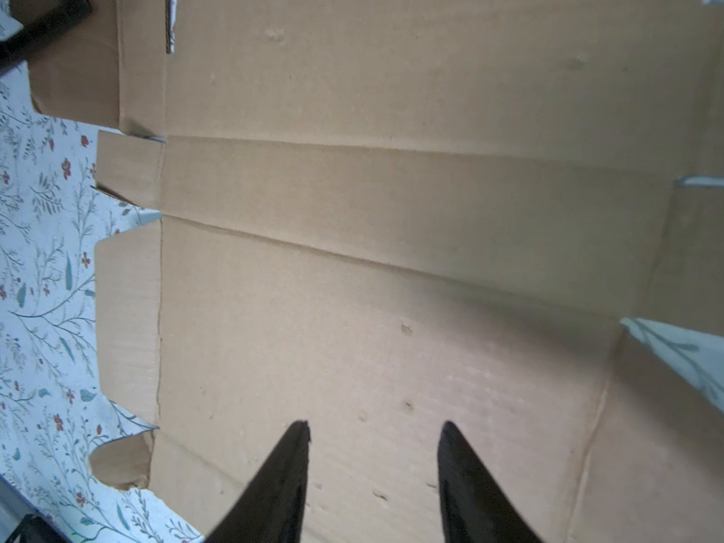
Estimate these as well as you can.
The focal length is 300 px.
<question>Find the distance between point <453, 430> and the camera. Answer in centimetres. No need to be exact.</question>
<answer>9</answer>
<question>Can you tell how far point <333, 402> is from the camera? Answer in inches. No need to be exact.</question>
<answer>7</answer>
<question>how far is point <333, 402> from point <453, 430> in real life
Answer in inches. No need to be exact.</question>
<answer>4</answer>
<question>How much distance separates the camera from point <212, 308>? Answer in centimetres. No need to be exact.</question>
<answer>21</answer>
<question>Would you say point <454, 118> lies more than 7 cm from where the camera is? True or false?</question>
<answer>true</answer>
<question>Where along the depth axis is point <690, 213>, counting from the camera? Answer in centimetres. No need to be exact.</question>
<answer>10</answer>
